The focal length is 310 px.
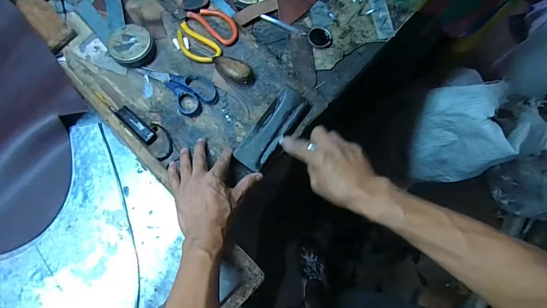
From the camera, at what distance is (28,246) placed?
18.15 inches

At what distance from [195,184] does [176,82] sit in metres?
0.203

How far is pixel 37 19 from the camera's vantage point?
1.858 feet

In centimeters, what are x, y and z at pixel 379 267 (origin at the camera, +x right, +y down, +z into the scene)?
(46.8, 50.1, 138.0)

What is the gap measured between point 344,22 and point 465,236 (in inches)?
16.85

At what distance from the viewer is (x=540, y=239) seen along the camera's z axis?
47.66 inches

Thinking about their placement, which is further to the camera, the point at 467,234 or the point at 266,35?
the point at 266,35

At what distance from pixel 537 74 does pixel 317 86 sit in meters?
1.367

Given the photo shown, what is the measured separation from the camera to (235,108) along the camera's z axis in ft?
1.748

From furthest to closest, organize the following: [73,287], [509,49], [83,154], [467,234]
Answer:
[509,49]
[83,154]
[73,287]
[467,234]

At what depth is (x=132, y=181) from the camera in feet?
1.561

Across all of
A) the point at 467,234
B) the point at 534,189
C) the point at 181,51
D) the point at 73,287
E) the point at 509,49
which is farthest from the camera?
the point at 509,49

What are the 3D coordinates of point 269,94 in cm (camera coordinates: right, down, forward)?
(-0.7, -10.2, 54.1)

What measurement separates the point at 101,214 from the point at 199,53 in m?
0.309

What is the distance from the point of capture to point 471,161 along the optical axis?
85.4 centimetres

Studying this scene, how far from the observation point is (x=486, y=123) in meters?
0.732

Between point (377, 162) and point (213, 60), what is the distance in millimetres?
943

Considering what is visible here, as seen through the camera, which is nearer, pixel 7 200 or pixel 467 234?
pixel 467 234

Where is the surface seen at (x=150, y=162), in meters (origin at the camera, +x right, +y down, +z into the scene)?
(-0.191, 0.013, 0.487)

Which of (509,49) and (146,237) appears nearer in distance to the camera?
(146,237)

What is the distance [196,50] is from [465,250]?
1.646 feet

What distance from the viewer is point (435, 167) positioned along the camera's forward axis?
931 mm

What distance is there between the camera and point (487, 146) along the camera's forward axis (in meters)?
0.752
